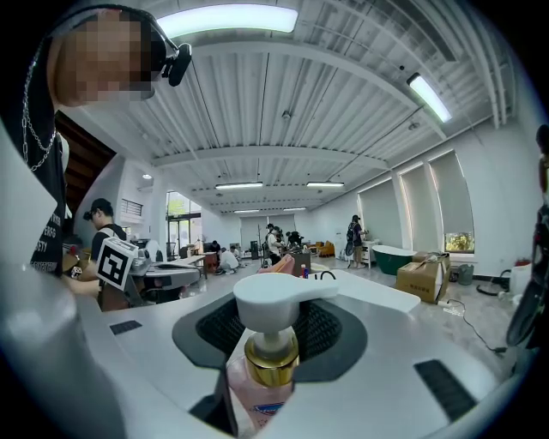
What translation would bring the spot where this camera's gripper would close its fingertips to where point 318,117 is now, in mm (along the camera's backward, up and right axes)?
(-1485, 1617, 682)

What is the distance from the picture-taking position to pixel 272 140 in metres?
2.110

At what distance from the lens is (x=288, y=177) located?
3.689 metres

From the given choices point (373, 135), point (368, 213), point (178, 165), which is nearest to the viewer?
point (373, 135)

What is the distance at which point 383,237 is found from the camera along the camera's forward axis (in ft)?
11.191

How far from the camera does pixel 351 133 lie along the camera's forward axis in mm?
1896

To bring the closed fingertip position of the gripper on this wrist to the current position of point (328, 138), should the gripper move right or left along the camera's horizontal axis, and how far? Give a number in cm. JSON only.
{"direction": "right", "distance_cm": 104.2}

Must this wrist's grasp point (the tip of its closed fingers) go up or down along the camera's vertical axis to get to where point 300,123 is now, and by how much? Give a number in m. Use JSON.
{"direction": "up", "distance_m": 1.586}

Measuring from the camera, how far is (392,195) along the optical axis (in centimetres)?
300.0

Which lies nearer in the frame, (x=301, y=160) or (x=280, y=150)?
(x=280, y=150)

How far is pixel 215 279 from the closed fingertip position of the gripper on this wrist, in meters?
4.285

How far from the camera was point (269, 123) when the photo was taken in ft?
5.664

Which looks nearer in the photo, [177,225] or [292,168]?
[292,168]

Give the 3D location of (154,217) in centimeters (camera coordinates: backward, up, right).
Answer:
(-201.5, 5.4, -235.6)

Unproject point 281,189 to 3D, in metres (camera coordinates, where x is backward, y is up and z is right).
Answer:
(-4.360, 1.039, 0.265)

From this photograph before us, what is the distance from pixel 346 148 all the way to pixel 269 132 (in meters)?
1.730

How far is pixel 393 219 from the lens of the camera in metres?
3.028

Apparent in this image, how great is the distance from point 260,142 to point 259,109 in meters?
0.724

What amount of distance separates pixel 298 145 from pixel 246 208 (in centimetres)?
352.7

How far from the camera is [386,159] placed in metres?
2.673

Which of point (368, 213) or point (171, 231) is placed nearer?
point (368, 213)

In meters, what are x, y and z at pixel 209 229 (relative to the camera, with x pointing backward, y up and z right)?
(-5.408, -0.416, -2.874)

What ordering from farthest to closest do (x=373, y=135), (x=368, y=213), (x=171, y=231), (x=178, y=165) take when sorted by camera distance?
1. (x=171, y=231)
2. (x=368, y=213)
3. (x=178, y=165)
4. (x=373, y=135)

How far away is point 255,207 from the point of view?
5328 mm

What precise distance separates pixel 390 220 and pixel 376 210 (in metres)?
0.648

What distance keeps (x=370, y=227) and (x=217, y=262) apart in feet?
19.289

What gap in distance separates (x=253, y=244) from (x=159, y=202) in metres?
4.094
